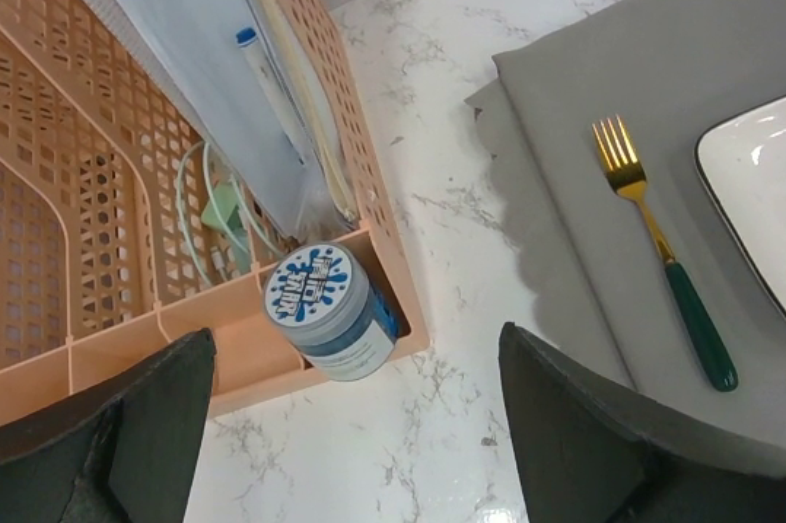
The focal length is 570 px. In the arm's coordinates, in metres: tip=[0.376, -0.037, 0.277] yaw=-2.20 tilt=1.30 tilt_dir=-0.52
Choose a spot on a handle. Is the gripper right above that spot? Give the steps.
Handle: pixel (713, 357)
Spot straight below the gripper: (507, 441)
Error right in the picture ≈ 0.127 m
Error up in the picture ≈ 0.040 m
Picture right, in the arm's axes = (cos(yaw), sin(yaw)) = (cos(-2.20), sin(-2.20)) = (-0.589, -0.808)
Picture up, in the arm's axes = (-sin(yaw), cos(yaw)) = (0.808, -0.589)
Move = error right · picture right + error up · picture up = 0.127 · (-0.589, -0.808) + 0.040 · (0.808, -0.589) = (-0.042, -0.126) m
New position = tip + move = (0.376, -0.037) + (-0.042, -0.126) = (0.334, -0.163) m
Distance to move = √((-0.042)² + (-0.126)²) = 0.133 m
Lined up (within 0.02 m)? 0.133 ≥ 0.02, so no
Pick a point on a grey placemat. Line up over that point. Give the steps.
Grey placemat: pixel (718, 42)
Spot straight below the gripper: (507, 441)
Error right in the picture ≈ 0.177 m
Error up in the picture ≈ 0.260 m
Picture right, in the arm's axes = (cos(yaw), sin(yaw)) = (cos(-2.20), sin(-2.20)) = (-0.589, -0.808)
Picture up, in the arm's axes = (-sin(yaw), cos(yaw)) = (0.808, -0.589)
Move = error right · picture right + error up · picture up = 0.177 · (-0.589, -0.808) + 0.260 · (0.808, -0.589) = (0.106, -0.296) m
New position = tip + move = (0.376, -0.037) + (0.106, -0.296) = (0.482, -0.333) m
Distance to move = √(0.106² + (-0.296)²) = 0.314 m
Lined up before the move (within 0.02 m)? 0.314 ≥ 0.02, so no
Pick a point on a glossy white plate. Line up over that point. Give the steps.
Glossy white plate: pixel (759, 159)
Spot straight below the gripper: (507, 441)
Error right in the picture ≈ 0.175 m
Error up in the picture ≈ 0.157 m
Picture right, in the arm's axes = (cos(yaw), sin(yaw)) = (cos(-2.20), sin(-2.20)) = (-0.589, -0.808)
Picture up, in the arm's axes = (-sin(yaw), cos(yaw)) = (0.808, -0.589)
Move = error right · picture right + error up · picture up = 0.175 · (-0.589, -0.808) + 0.157 · (0.808, -0.589) = (0.024, -0.234) m
New position = tip + move = (0.376, -0.037) + (0.024, -0.234) = (0.400, -0.271) m
Distance to move = √(0.024² + (-0.234)²) = 0.235 m
Lined up before the move (within 0.02 m)? 0.235 ≥ 0.02, so no
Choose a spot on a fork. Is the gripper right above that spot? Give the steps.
Fork: pixel (620, 160)
Spot straight below the gripper: (507, 441)
Error right in the picture ≈ 0.099 m
Error up in the picture ≈ 0.181 m
Picture right, in the arm's axes = (cos(yaw), sin(yaw)) = (cos(-2.20), sin(-2.20)) = (-0.589, -0.808)
Picture up, in the arm's axes = (-sin(yaw), cos(yaw)) = (0.808, -0.589)
Move = error right · picture right + error up · picture up = 0.099 · (-0.589, -0.808) + 0.181 · (0.808, -0.589) = (0.088, -0.187) m
New position = tip + move = (0.376, -0.037) + (0.088, -0.187) = (0.464, -0.224) m
Distance to move = √(0.088² + (-0.187)²) = 0.207 m
Lined up (within 0.02 m)? 0.207 ≥ 0.02, so no
